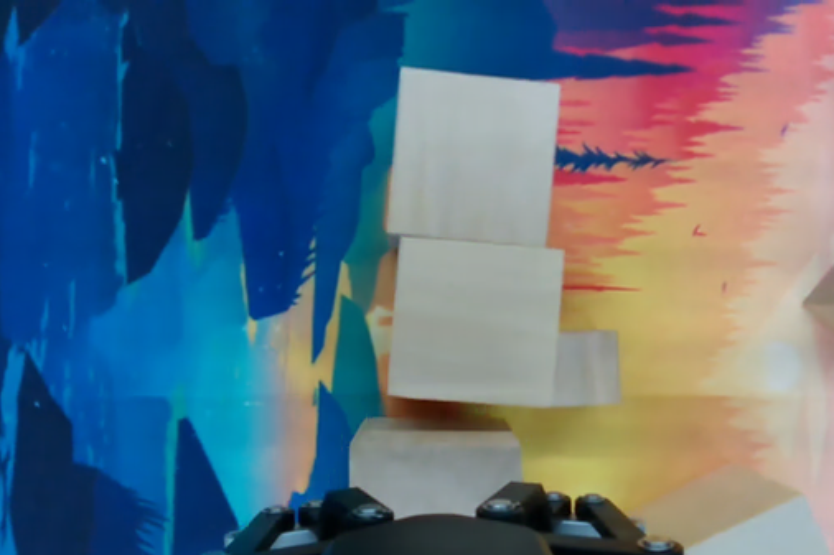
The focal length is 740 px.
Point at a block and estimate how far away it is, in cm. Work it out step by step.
Location: (475, 142)
Edge pixels: (466, 239), (480, 76)
Span in pixels = √((480 - 466)² + (239 - 76)²) = 164 px
True span ≈ 6.0 cm
Depth = focal length · true span / span in pixels = 740 · 6.0 / 164 = 27.1 cm
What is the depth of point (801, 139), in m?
0.34
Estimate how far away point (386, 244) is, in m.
0.33
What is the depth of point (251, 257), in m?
0.32
